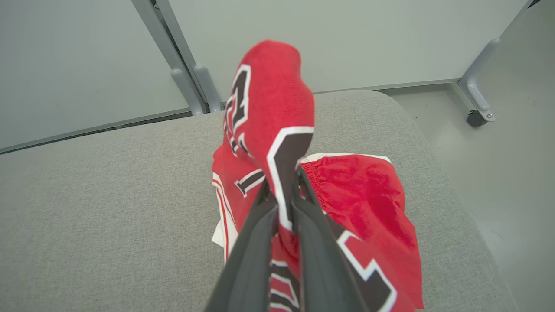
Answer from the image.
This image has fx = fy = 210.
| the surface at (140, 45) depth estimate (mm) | 565 |
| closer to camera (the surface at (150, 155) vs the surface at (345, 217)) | surface at (345, 217) |
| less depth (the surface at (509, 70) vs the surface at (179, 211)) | surface at (179, 211) |
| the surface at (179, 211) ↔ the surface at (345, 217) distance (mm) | 212 |
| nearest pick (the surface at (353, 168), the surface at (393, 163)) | surface at (353, 168) |
